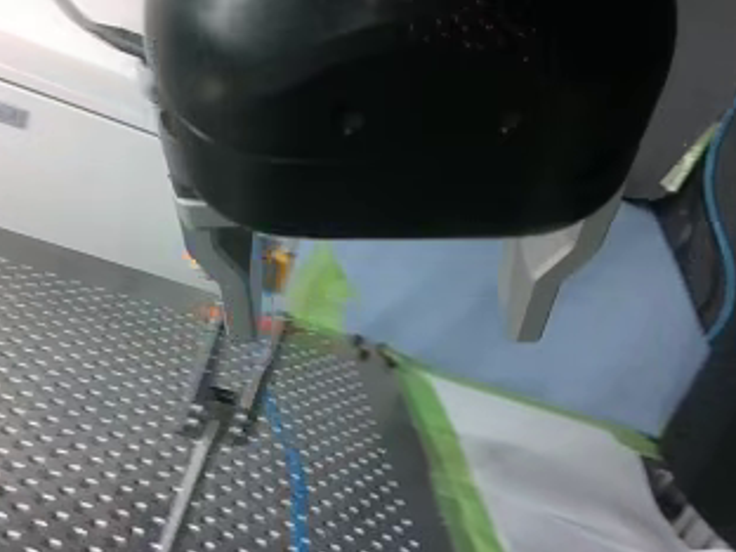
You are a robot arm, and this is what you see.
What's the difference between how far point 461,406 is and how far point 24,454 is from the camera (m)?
Around 0.313 m
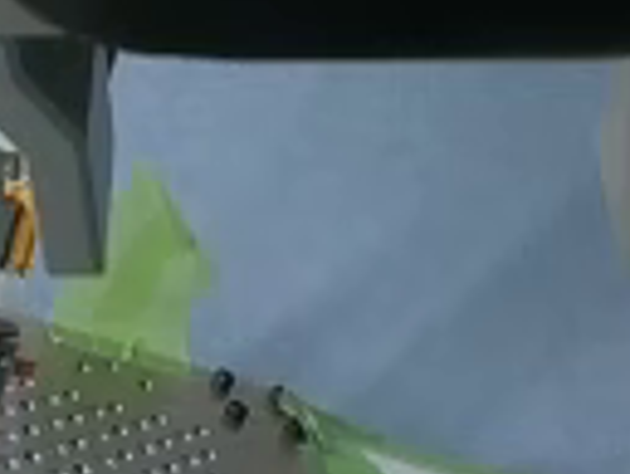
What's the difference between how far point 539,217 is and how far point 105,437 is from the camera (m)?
Around 0.426 m
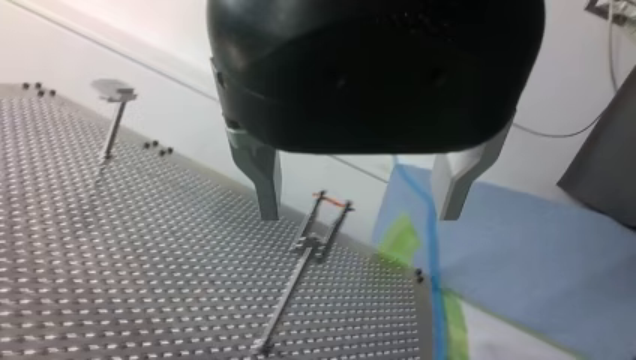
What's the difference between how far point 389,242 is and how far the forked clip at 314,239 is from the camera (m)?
Around 0.427 m
